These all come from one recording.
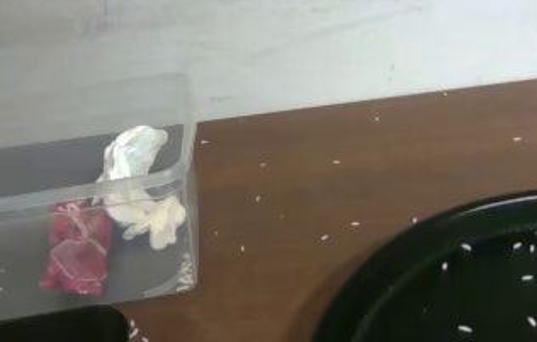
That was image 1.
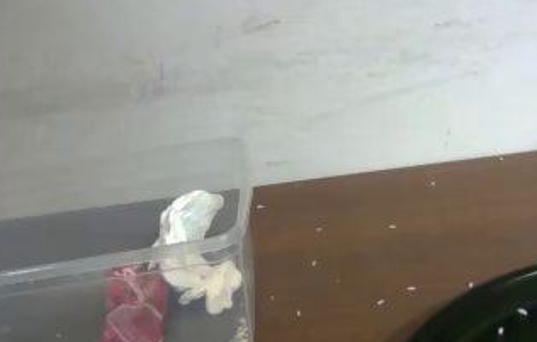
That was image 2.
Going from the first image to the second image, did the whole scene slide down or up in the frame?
Down.

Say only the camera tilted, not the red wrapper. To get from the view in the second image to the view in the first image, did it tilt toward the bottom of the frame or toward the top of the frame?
Toward the bottom of the frame.

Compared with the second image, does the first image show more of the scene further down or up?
Down.

